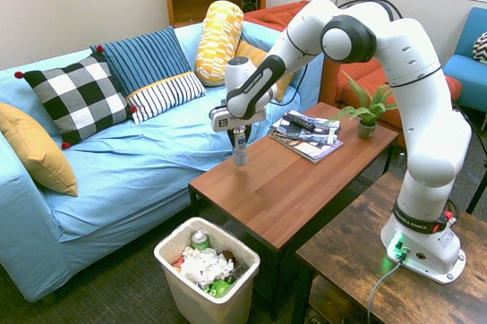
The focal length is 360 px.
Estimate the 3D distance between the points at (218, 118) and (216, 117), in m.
0.011
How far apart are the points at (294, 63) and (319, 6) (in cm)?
15.3
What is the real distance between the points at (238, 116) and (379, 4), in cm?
47.5
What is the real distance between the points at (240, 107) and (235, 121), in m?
0.210
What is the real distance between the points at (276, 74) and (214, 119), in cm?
34.1
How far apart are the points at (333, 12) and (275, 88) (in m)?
0.329
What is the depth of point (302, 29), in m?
0.857
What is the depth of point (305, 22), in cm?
84.7
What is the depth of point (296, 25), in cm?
87.0
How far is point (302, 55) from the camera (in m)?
0.902
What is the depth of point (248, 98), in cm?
100.3
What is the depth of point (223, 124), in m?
1.218
